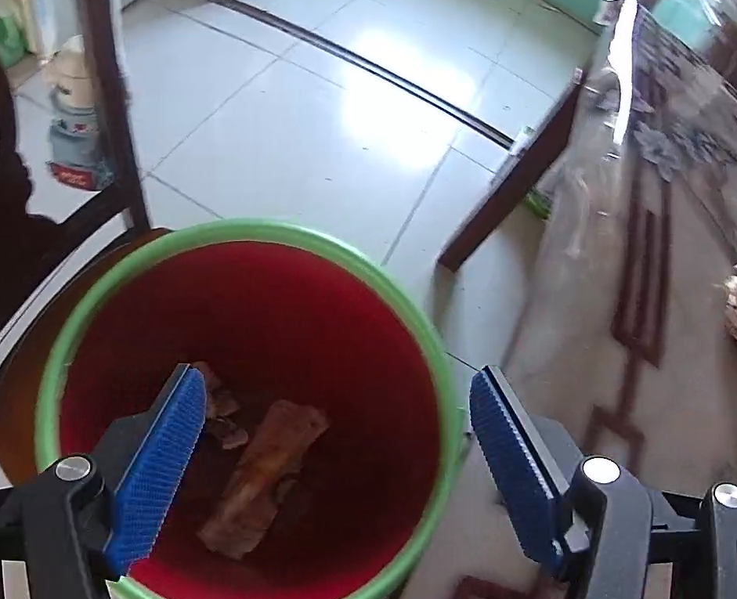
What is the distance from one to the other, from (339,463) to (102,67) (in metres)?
0.424

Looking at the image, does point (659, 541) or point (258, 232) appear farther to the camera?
point (258, 232)

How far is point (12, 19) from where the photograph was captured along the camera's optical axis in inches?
36.64

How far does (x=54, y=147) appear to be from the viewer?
0.428 metres

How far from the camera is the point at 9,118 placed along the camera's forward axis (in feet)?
0.966

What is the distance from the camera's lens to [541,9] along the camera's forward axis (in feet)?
6.678

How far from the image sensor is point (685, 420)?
9.29 inches

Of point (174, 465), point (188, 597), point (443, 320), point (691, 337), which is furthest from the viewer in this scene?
point (443, 320)

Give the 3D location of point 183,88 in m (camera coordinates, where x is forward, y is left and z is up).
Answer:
(1.179, 0.514, 0.584)

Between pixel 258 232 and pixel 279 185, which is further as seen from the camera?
pixel 279 185

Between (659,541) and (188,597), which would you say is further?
(188,597)

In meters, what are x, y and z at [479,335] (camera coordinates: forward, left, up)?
(1.107, -0.260, -0.087)

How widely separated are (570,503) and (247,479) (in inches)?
14.74

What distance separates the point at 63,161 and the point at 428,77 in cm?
130.9

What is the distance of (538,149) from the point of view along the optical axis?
80.1cm

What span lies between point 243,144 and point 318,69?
0.403m

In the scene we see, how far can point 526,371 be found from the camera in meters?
0.244

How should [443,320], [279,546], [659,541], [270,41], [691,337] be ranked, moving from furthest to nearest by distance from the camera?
[270,41]
[443,320]
[279,546]
[691,337]
[659,541]

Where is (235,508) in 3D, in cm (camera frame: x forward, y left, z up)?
(38.2, 11.3, -18.5)

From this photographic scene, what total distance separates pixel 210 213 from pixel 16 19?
2.964 feet

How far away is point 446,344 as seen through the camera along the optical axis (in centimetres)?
107.0

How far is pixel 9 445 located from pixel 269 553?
0.304 metres

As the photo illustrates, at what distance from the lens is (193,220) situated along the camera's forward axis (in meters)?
1.023
